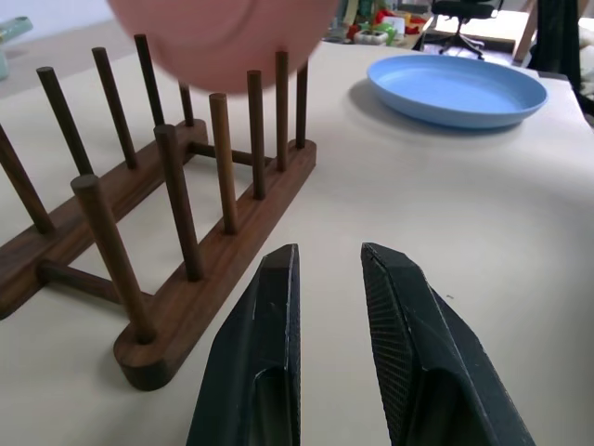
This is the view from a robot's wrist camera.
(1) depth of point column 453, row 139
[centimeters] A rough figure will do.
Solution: 36 cm.
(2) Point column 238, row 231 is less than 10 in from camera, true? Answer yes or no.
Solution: Yes.
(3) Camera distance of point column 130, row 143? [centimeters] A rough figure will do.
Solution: 26 cm.
